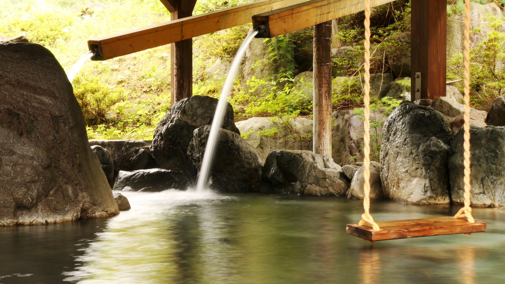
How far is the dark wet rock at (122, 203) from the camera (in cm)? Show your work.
Endpoints: (118, 192), (126, 210)
Real size: about 24.7 cm
Size in pixels = sqrt((126 - 118)^2 + (210 - 192)^2) = 20 px
Focal length: about 500 px
Distance from the camera = focal length * real size / size in pixels = 500 * 24.7 / 20 = 617.5 cm
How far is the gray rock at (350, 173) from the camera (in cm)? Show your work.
Endpoints: (359, 166), (350, 180)
Real size: about 27.1 cm
Size in pixels = sqrt((359 - 350)^2 + (180 - 166)^2) = 17 px
Distance from the camera = focal length * real size / size in pixels = 500 * 27.1 / 17 = 797.1 cm
